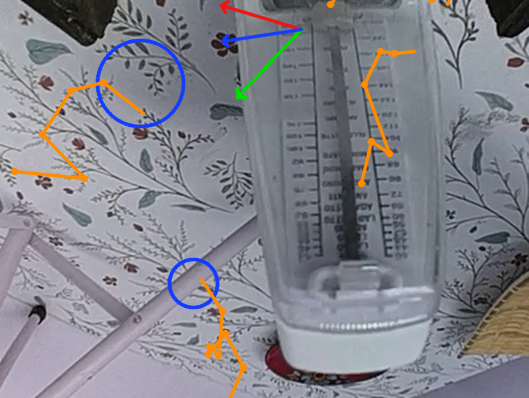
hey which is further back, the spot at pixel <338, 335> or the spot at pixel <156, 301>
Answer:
spot at pixel <156, 301>
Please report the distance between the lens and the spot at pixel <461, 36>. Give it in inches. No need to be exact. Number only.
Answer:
9
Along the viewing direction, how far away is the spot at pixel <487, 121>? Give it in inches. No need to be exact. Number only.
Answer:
11
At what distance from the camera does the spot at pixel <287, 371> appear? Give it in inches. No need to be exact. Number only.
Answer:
21
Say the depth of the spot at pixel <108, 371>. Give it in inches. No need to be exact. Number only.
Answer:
21
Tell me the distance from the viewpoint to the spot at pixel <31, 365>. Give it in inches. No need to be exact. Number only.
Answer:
18
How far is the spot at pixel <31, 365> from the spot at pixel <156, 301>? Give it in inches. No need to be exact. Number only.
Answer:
13
